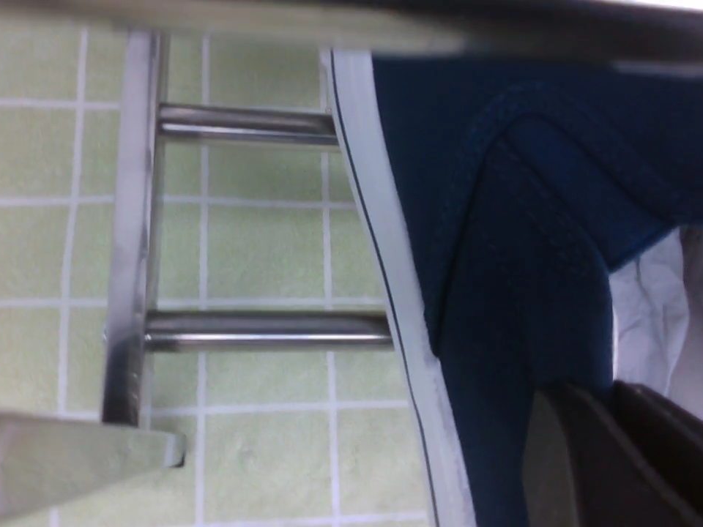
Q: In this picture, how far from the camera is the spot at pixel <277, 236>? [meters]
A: 0.261m
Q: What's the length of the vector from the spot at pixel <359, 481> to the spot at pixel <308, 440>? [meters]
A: 0.024m
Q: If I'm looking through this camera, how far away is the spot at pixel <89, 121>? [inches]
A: 10.2in
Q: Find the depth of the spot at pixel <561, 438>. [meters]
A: 0.101m
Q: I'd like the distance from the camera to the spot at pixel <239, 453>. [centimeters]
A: 23.8cm
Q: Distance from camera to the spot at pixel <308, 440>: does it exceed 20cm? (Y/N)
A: Y
